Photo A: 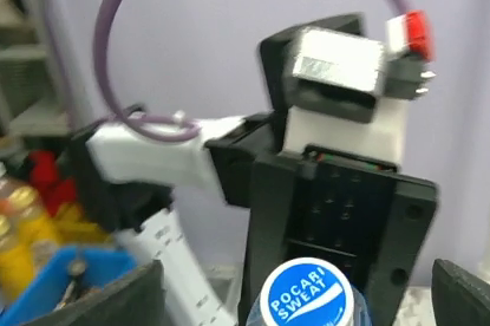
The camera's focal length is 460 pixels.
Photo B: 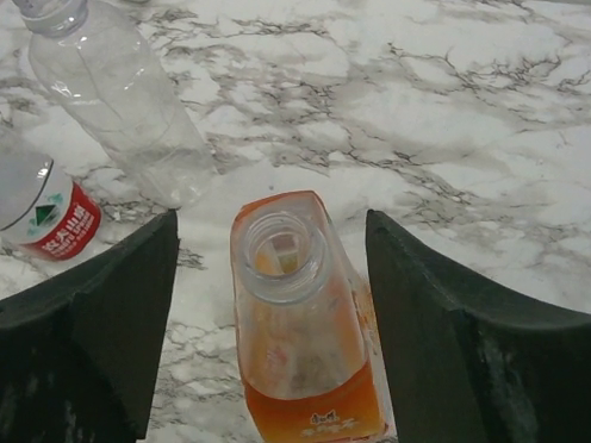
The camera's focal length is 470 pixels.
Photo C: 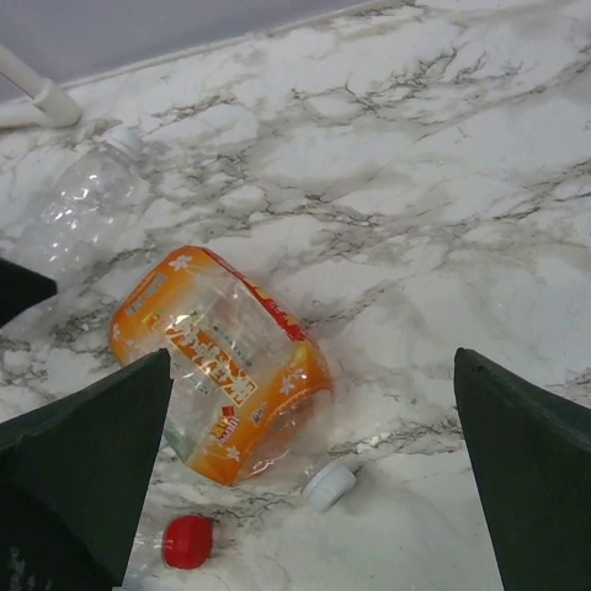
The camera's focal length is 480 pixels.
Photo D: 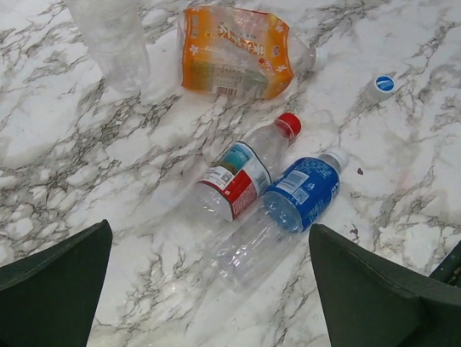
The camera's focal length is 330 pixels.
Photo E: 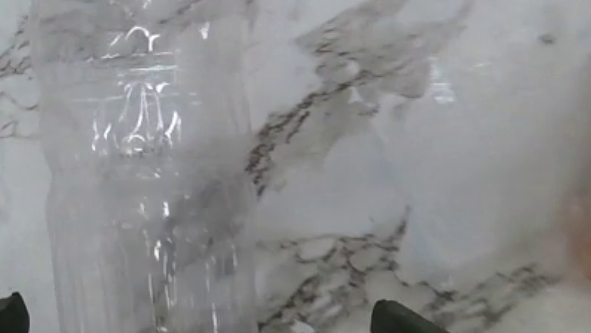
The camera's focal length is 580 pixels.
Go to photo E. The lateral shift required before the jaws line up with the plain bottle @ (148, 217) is 22 mm left.
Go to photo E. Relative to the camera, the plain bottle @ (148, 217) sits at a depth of 219 mm.
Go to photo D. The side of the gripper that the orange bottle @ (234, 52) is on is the right.
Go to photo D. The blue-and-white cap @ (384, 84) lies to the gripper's right.
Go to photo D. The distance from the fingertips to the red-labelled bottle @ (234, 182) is 210 mm.
